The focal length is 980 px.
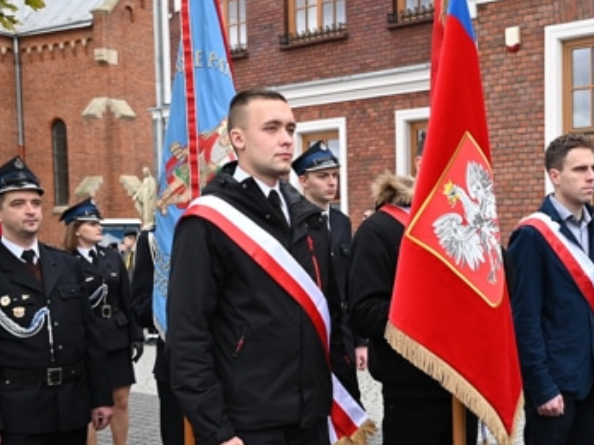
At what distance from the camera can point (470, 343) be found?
3871mm

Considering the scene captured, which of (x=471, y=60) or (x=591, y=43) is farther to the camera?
(x=591, y=43)

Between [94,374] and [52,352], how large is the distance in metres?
0.27

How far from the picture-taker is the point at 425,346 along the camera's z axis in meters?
3.79

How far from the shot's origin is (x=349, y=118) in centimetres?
1780

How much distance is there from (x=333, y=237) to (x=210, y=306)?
107 inches

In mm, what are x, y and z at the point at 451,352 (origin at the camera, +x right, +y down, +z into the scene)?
(611, 513, 3821)

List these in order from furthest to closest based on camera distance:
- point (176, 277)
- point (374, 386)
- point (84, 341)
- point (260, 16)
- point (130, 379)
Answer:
point (260, 16)
point (374, 386)
point (130, 379)
point (84, 341)
point (176, 277)

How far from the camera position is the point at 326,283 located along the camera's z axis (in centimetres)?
392

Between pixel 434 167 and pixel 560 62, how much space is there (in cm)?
1075

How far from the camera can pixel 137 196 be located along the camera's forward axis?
1276 inches

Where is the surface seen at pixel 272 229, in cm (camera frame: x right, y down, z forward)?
(-9, 3, 369)

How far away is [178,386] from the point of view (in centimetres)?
341

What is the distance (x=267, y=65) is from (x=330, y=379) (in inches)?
640

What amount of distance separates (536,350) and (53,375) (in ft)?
7.47

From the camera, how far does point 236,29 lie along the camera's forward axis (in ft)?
66.9

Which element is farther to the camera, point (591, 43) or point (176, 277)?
point (591, 43)

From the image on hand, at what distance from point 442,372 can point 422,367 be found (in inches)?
3.4

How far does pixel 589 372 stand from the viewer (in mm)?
4349

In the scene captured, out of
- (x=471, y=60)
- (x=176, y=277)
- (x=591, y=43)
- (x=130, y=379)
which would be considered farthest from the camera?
(x=591, y=43)

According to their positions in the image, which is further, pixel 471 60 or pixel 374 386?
pixel 374 386

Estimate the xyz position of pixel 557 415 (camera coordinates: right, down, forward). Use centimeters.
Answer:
(116, 85, 421)

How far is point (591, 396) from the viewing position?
14.6 ft
